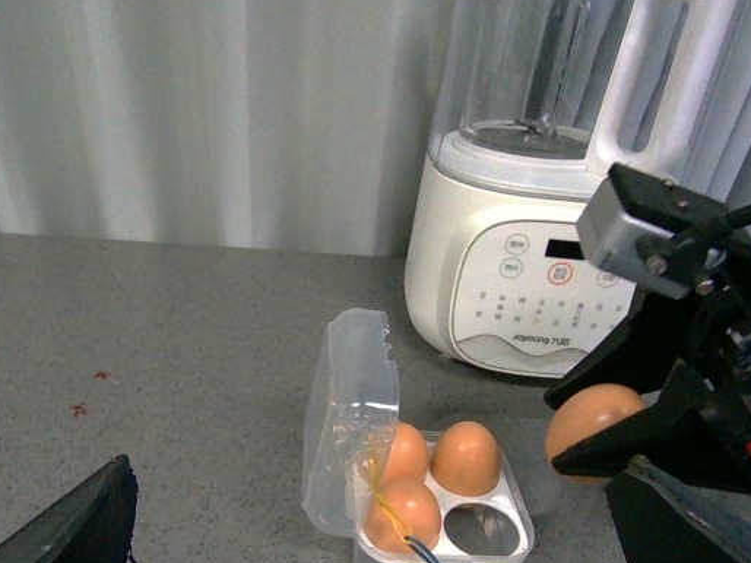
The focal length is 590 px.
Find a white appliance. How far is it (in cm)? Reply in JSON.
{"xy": [526, 274], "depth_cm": 43.8}
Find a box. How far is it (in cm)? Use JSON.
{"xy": [504, 538], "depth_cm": 32.1}
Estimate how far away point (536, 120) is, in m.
0.503
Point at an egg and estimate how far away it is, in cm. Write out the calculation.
Location: (593, 421)
Endpoints: (545, 440), (629, 389)
Apparent size = √((629 − 545)² + (440 − 389)²) = 98 px
Physical size ≈ 4.4 cm
Distance = focal length × physical size / apparent size = 590 × 4.4 / 98 = 26.5 cm
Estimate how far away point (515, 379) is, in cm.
52.3
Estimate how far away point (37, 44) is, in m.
0.611
